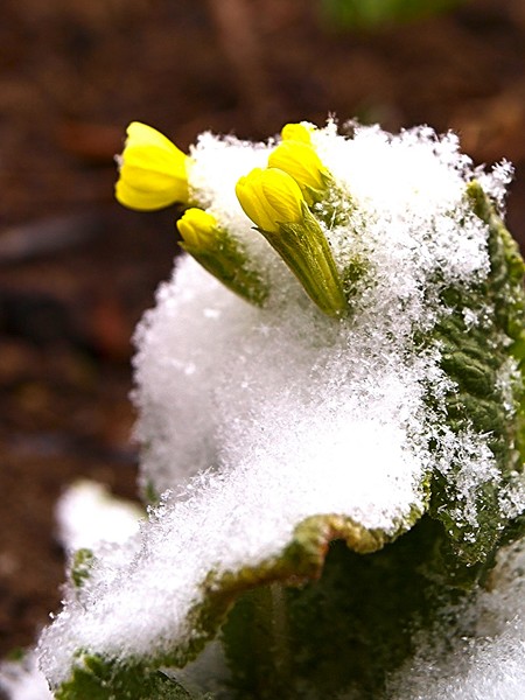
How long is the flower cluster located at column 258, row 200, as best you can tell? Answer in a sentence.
My estimate is 3.1 centimetres.
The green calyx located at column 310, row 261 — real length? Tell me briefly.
Looks like 1.3 centimetres.
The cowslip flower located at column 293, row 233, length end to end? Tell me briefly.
2.0 centimetres or so.
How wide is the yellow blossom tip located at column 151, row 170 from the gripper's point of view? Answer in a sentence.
I'd put it at 1.1 centimetres.
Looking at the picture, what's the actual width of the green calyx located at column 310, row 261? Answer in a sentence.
I'd put it at 0.5 centimetres.
